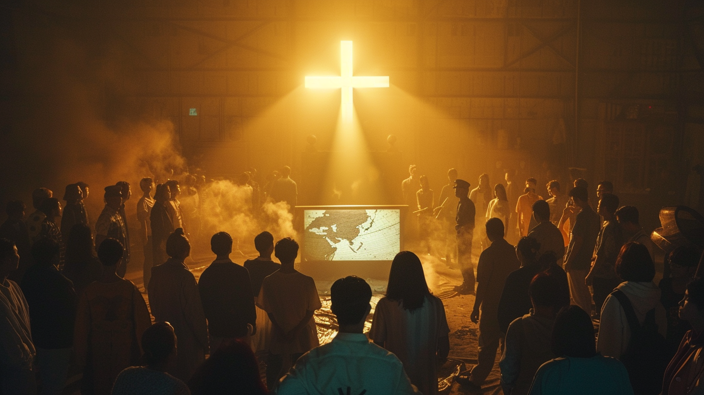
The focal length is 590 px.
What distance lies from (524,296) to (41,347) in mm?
3733

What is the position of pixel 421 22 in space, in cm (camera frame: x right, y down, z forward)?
(217, -543, 1845)

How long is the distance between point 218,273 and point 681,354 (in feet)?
10.4

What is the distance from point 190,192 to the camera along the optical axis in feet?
42.8

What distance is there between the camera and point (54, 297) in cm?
452

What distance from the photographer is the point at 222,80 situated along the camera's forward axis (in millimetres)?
18844

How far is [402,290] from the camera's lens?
12.3ft

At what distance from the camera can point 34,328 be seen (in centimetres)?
450

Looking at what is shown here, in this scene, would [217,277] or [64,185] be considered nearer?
[217,277]

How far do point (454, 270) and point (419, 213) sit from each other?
221cm

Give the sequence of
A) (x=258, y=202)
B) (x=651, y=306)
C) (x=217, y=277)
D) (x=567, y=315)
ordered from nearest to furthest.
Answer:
(x=567, y=315) → (x=651, y=306) → (x=217, y=277) → (x=258, y=202)

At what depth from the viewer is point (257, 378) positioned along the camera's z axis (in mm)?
2889

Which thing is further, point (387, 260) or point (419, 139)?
point (419, 139)

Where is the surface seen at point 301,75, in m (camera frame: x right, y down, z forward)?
(-1.56, -3.79, 18.52)

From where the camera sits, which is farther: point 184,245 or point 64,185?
point 64,185

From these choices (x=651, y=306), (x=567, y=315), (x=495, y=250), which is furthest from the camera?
(x=495, y=250)

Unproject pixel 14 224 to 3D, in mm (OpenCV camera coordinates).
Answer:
(-3740, 297, 6582)

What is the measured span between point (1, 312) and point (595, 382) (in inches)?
142

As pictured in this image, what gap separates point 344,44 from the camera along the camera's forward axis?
607 inches

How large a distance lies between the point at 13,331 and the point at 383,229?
20.3ft

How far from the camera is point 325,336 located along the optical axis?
7012 mm

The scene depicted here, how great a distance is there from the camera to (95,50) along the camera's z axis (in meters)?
17.9

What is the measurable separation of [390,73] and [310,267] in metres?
10.6
